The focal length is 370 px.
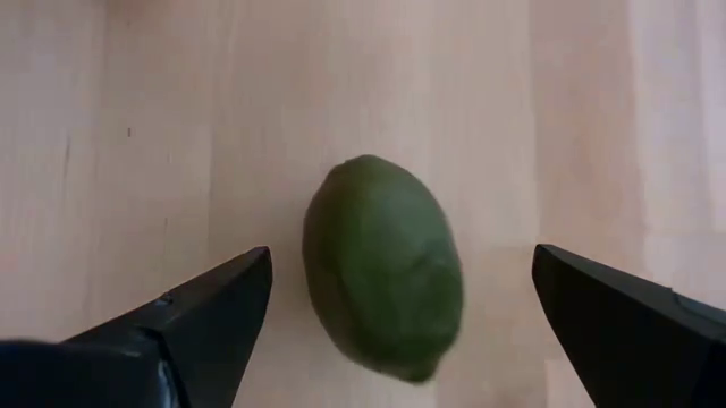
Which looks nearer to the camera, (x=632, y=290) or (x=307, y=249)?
(x=632, y=290)

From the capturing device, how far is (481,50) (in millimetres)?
166

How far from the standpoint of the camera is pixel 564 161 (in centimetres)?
16.4

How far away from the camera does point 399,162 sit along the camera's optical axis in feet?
0.522

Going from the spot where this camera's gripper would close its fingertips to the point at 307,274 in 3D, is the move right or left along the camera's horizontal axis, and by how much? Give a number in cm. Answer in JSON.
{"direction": "left", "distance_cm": 2.8}

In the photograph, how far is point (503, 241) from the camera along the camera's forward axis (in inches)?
6.26

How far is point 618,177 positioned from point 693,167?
37mm

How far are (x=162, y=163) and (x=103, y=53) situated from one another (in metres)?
0.054

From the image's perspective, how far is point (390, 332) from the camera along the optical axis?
108 mm

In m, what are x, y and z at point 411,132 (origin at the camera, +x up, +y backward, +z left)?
(0.032, -0.161, -0.022)

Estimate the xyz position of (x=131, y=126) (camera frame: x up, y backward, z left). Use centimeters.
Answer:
(3.3, -15.3, 9.6)

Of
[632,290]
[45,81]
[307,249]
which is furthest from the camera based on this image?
[45,81]

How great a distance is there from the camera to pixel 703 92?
0.172 meters

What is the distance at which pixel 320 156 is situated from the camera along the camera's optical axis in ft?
0.515

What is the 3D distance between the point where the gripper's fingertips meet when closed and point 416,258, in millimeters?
8

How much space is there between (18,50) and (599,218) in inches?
10.21

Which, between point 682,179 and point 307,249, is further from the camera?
point 682,179

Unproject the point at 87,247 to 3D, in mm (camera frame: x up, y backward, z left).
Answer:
(-17, -147, 110)

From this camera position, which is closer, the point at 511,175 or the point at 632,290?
the point at 632,290

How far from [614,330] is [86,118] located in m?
0.194

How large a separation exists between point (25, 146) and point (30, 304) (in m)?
0.064

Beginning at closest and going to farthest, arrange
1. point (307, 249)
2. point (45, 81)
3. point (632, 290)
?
1. point (632, 290)
2. point (307, 249)
3. point (45, 81)

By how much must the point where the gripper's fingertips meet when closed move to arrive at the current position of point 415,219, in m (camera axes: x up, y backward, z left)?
(0.014, -0.008, -0.007)

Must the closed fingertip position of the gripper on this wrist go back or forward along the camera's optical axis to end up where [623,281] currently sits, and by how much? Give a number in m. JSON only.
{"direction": "back", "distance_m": 0.030}

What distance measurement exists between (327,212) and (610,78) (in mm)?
150

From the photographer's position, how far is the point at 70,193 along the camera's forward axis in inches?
5.86

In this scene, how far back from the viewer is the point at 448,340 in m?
0.115
